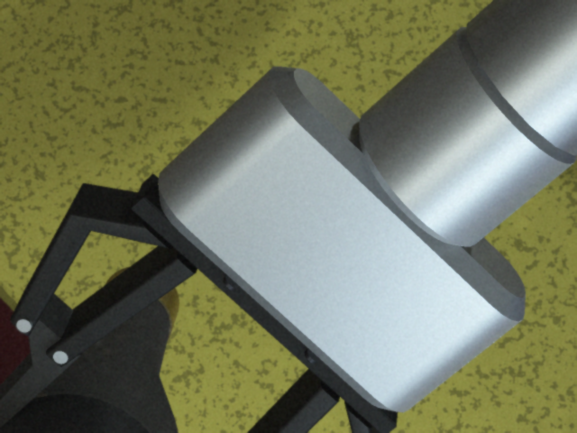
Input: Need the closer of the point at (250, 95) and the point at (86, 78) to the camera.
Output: point at (250, 95)
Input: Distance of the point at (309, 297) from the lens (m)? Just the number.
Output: 0.520
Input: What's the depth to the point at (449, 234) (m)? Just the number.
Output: 0.498
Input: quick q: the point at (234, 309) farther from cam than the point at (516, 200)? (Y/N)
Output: Y
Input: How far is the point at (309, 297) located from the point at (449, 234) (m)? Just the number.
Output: 0.049
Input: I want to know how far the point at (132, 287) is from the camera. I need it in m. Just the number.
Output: 0.531
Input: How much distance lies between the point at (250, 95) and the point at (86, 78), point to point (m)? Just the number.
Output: 0.488
